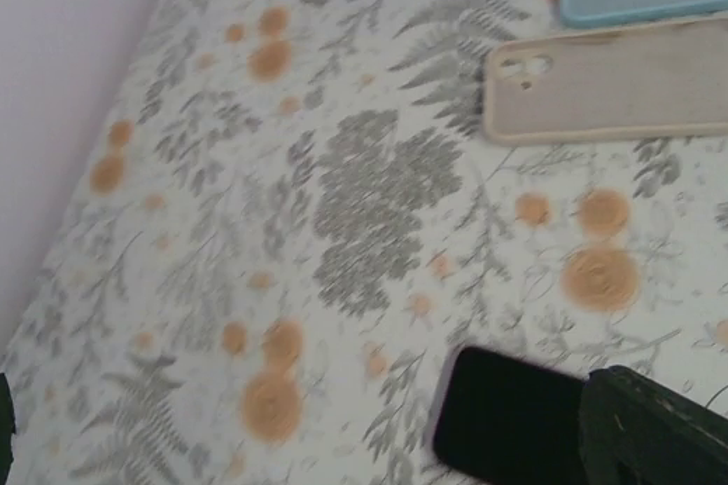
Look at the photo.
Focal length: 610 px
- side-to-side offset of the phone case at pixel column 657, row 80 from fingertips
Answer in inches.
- 9.0 inches right.
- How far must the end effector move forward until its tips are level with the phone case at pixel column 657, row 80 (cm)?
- Still 29.8 centimeters.
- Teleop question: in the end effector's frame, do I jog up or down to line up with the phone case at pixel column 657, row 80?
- It's down in the gripper's frame.
